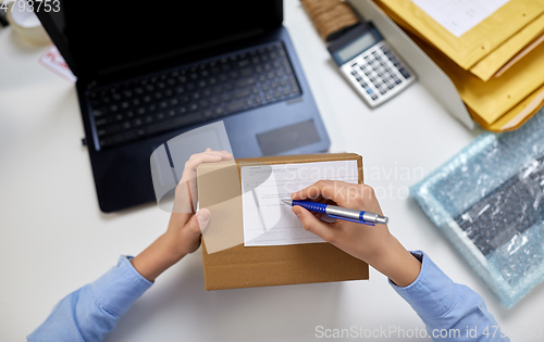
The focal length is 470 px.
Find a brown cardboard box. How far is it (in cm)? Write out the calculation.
Location: (262, 257)
Edge pixels: (199, 201), (365, 279)
Apparent size = sqrt((365 - 199)^2 + (279 - 201)^2) = 183 px
Real size: about 24.1 cm
Distance = focal length * real size / apparent size = 470 * 24.1 / 183 = 61.9 cm
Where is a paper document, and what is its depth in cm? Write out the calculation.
Location: (277, 188)
Edge pixels: (244, 228), (356, 161)
Apparent size = sqrt((356 - 244)^2 + (228 - 161)^2) = 131 px
Real size: about 17.3 cm
Distance = focal length * real size / apparent size = 470 * 17.3 / 131 = 62.1 cm
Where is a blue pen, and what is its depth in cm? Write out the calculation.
Location: (341, 212)
Edge pixels: (282, 200), (387, 222)
Apparent size = sqrt((387 - 282)^2 + (222 - 200)^2) = 107 px
Real size: about 13.1 cm
Distance = focal length * real size / apparent size = 470 * 13.1 / 107 = 57.5 cm
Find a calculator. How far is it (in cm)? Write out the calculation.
Location: (370, 64)
Edge pixels: (344, 34), (396, 93)
Apparent size = sqrt((396 - 344)^2 + (93 - 34)^2) = 79 px
Real size: about 14.8 cm
Distance = focal length * real size / apparent size = 470 * 14.8 / 79 = 88.1 cm
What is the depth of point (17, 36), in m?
0.92
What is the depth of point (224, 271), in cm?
61.4
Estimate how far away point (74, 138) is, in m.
0.85
